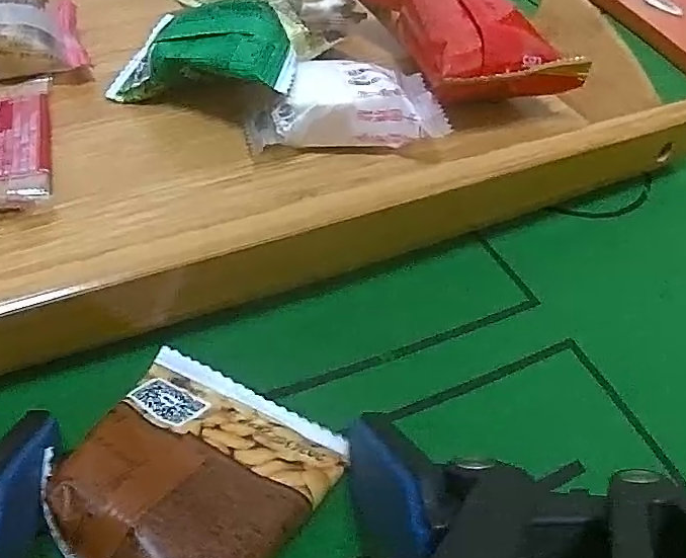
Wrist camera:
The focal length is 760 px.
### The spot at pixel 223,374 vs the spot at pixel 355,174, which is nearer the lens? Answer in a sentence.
The spot at pixel 223,374 is nearer the lens.

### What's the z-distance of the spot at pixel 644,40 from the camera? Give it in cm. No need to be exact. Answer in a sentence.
The camera is 37 cm from the spot at pixel 644,40.

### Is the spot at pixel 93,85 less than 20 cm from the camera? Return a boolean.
False

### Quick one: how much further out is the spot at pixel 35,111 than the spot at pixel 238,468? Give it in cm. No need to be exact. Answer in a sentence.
My estimate is 8 cm.

